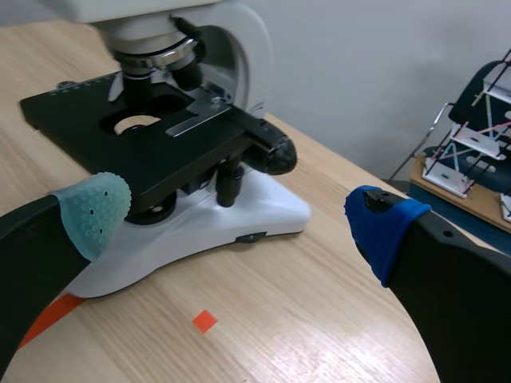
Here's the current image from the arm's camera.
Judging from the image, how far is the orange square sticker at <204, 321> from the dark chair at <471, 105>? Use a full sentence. From the orange square sticker at <204, 321> to the dark chair at <471, 105> it is 1201 mm.
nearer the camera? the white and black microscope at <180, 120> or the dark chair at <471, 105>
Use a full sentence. Comparing the white and black microscope at <180, 120> with the dark chair at <471, 105>, the nearer to the camera is the white and black microscope.
